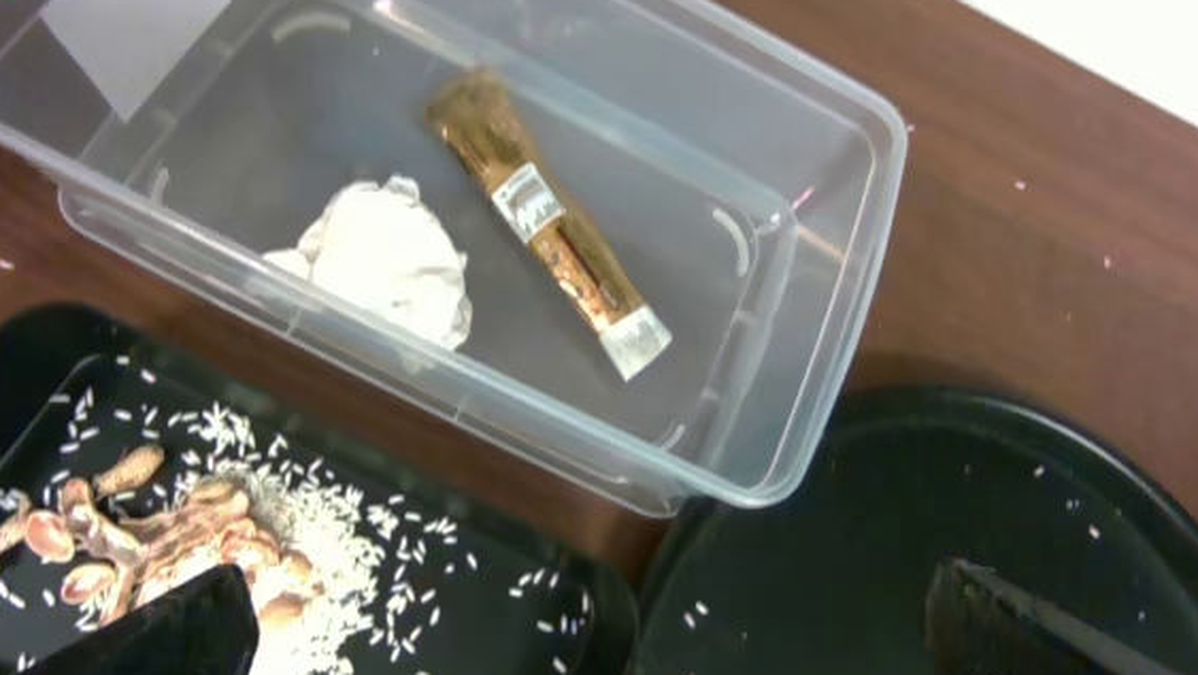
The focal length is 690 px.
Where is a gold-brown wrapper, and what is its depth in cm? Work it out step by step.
Pixel: (473, 116)
Opposite edges: (526, 242), (577, 203)
Apparent span = √((577 - 526)² + (242 - 203)²) = 64 px
True span ≈ 3.0 cm
Distance = focal length × true span / apparent span = 690 × 3.0 / 64 = 32.3 cm
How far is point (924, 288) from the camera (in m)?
0.40
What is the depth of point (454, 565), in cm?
30.1
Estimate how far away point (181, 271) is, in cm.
31.2
